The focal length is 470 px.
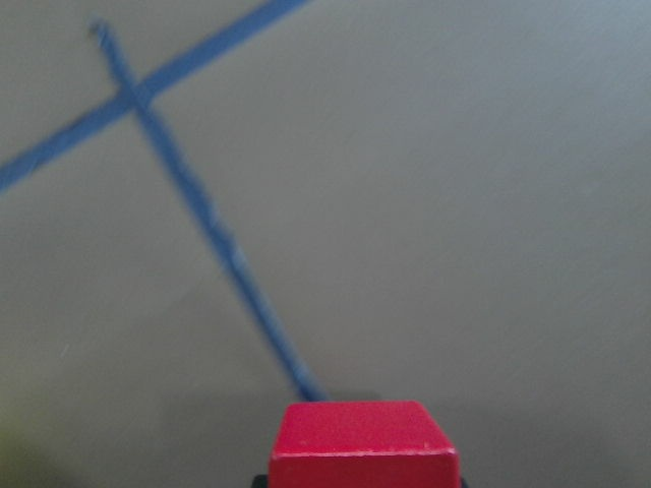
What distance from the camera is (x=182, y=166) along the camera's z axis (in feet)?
0.644

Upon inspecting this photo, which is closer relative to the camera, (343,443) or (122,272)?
(343,443)

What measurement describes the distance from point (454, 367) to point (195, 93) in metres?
0.155

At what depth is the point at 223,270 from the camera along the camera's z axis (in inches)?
7.54

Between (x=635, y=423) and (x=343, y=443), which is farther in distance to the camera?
(x=635, y=423)

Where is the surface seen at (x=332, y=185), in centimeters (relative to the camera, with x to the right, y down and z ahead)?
(0.3, -2.5, 19.6)

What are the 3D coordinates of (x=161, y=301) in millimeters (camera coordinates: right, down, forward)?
(-66, 22, 190)

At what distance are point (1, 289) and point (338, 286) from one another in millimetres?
136

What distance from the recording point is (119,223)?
19.4 cm

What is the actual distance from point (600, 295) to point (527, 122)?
7.7 centimetres

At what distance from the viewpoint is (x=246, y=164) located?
19.7 cm

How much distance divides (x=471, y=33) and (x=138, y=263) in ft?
0.560

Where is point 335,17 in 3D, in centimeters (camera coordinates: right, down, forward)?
(0.4, -9.9, 20.4)

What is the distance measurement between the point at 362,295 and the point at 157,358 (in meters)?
0.085

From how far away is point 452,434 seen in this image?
0.604 feet

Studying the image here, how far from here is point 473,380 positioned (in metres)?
0.187

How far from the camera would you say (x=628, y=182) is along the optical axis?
0.197 metres

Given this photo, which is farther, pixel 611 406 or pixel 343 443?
pixel 611 406

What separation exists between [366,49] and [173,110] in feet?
0.282

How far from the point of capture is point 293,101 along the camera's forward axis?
0.656 ft

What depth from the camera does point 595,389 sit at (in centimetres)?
18.6
